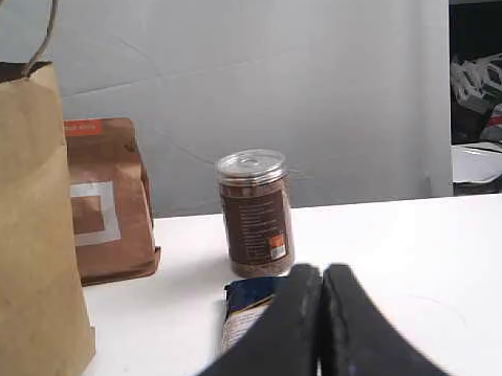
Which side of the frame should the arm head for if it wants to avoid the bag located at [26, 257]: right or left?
right
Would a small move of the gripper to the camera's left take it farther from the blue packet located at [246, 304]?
no
